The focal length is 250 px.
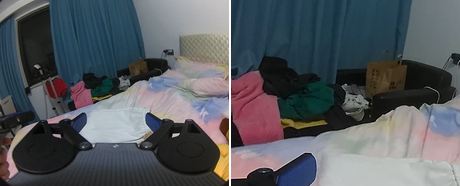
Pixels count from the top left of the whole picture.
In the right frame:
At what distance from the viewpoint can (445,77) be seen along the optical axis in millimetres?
1582

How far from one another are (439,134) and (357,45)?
111.8 cm

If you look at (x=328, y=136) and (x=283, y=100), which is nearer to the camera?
(x=328, y=136)

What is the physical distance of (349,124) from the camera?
1.326 m

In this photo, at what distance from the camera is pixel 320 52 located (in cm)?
176.7

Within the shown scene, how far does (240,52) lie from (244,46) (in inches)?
2.12

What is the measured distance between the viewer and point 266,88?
146.1cm

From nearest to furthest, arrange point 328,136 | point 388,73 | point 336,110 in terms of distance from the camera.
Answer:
point 328,136, point 336,110, point 388,73

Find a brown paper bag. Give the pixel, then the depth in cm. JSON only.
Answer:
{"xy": [387, 74], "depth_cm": 166.0}

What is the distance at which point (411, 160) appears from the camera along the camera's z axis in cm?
64.6

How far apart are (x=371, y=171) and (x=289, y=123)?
0.768m

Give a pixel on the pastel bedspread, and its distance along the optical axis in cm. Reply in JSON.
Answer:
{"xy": [426, 134], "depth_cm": 90.3}

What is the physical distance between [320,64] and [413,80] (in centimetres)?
69.0

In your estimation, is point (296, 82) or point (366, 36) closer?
point (296, 82)

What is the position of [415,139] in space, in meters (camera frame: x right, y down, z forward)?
(0.255, 0.174, 0.868)

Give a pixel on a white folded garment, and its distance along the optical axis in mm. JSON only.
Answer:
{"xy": [387, 185], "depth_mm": 556}

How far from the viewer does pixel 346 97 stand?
1.573 meters

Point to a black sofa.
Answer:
(410,84)

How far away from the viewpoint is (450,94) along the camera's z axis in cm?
156.2

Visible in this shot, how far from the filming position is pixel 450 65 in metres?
1.605

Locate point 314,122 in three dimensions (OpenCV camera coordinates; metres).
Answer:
(-0.168, 0.154, 1.307)
